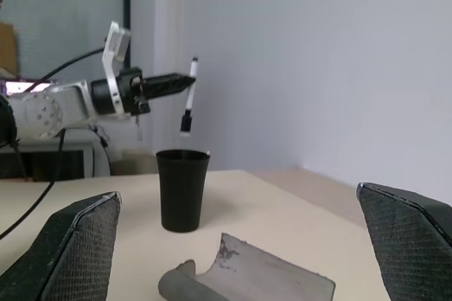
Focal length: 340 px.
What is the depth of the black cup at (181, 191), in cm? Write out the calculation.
Physical span ≈ 6.2 cm
Endpoints: (160, 191), (202, 191)
Span in pixels = 202 − 160 = 42 px
Distance = focal length × physical span ÷ span in pixels = 340 × 6.2 ÷ 42 = 50.2 cm
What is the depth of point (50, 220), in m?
0.073
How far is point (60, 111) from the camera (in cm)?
43.7
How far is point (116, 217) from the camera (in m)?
0.098
